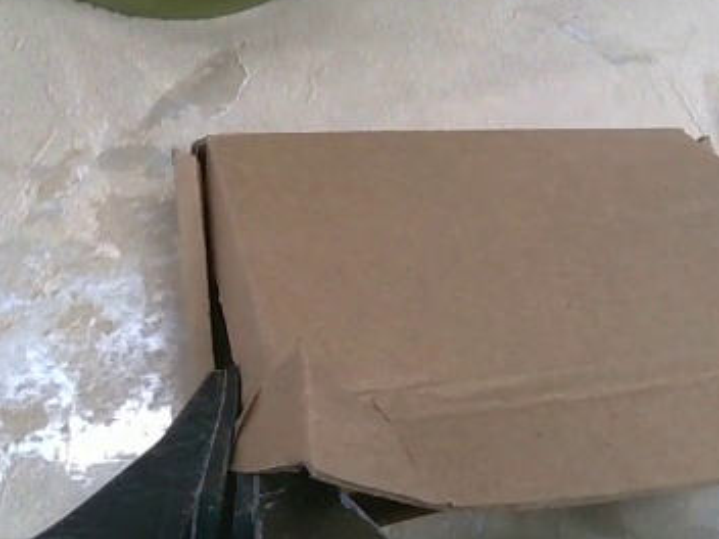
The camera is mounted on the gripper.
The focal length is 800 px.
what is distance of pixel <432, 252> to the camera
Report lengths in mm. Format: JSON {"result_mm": 149}
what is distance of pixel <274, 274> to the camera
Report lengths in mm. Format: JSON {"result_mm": 140}
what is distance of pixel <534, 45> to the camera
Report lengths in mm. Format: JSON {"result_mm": 242}
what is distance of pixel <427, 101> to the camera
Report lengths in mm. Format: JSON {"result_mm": 224}
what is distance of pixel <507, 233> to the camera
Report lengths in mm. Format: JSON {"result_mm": 157}
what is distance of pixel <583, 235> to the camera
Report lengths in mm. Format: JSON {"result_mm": 160}
